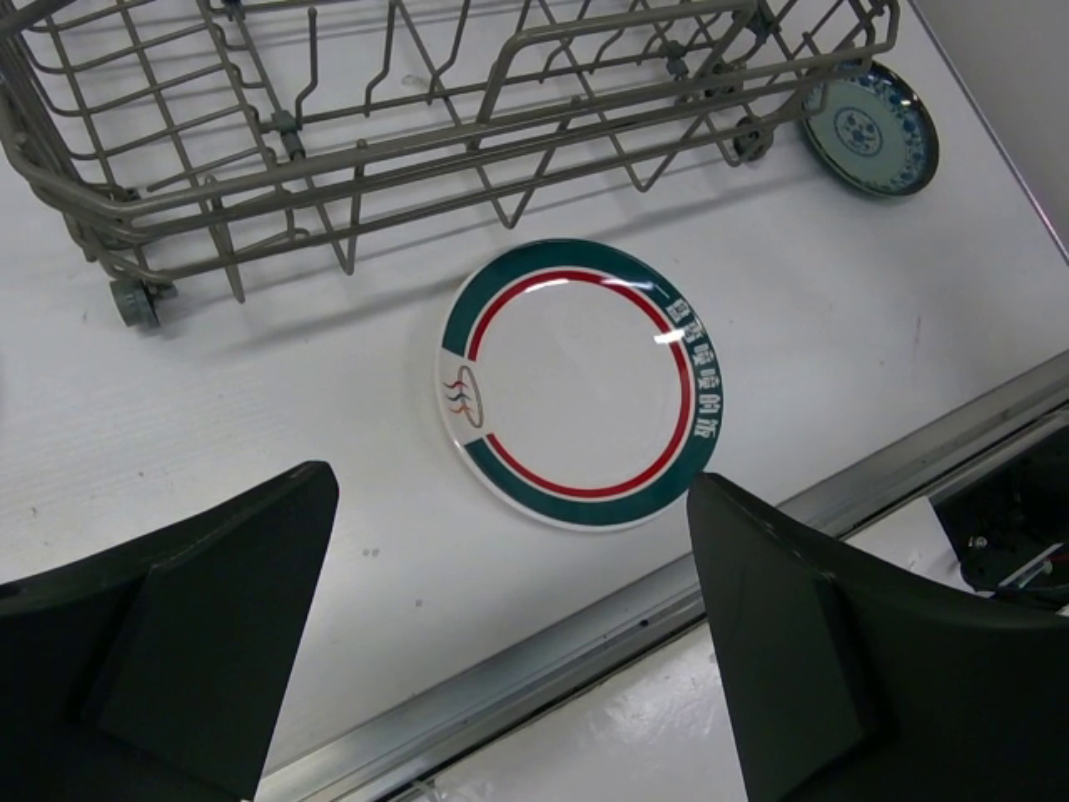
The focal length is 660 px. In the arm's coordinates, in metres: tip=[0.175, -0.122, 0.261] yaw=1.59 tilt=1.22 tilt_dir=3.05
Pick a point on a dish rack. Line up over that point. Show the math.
Dish rack: at (197, 134)
Going straight down, the gripper lands at: (396, 565)
Offset right in the picture ≈ -0.142 m
Offset up in the picture ≈ 0.254 m
Picture right, in the arm's axes = (cos(yaw), sin(yaw)) = (cos(1.59), sin(1.59)) = (-0.019, 1.000)
Picture up, in the arm's axes = (-sin(yaw), cos(yaw)) = (-1.000, -0.019)
Move = offset right × picture right + offset up × picture up = -0.142 × (-0.019, 1.000) + 0.254 × (-1.000, -0.019) = (-0.251, -0.147) m
New position = tip + move = (0.175, -0.122) + (-0.251, -0.147) = (-0.076, -0.269) m
Distance to move = √((-0.251)² + (-0.147)²) = 0.291 m
Already lined up (within 0.02 m)? 0.291 ≥ 0.02, so no
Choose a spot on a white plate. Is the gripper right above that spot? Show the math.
White plate: at (580, 393)
Going straight down, the gripper lands at: (396, 565)
Offset right in the picture ≈ 0.112 m
Offset up in the picture ≈ 0.115 m
Picture right, in the arm's axes = (cos(yaw), sin(yaw)) = (cos(1.59), sin(1.59)) = (-0.019, 1.000)
Picture up, in the arm's axes = (-sin(yaw), cos(yaw)) = (-1.000, -0.019)
Move = offset right × picture right + offset up × picture up = 0.112 × (-0.019, 1.000) + 0.115 × (-1.000, -0.019) = (-0.117, 0.110) m
New position = tip + move = (0.175, -0.122) + (-0.117, 0.110) = (0.058, -0.012) m
Distance to move = √((-0.117)² + 0.110²) = 0.161 m
Lined up (within 0.02 m)? 0.161 ≥ 0.02, so no
